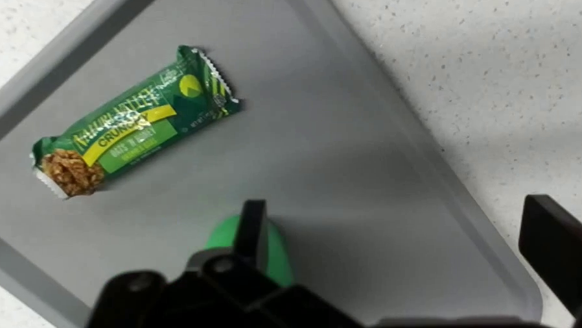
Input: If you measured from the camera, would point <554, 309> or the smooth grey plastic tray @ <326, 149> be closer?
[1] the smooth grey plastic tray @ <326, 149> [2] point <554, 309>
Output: 1
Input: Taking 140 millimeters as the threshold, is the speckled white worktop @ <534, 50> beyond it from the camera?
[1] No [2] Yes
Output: 2
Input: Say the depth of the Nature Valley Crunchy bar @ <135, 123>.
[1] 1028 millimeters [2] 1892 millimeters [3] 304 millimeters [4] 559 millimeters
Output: 3
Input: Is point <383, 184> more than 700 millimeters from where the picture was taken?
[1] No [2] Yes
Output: 1
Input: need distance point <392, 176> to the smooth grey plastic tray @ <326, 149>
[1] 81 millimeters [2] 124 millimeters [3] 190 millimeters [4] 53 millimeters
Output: 4
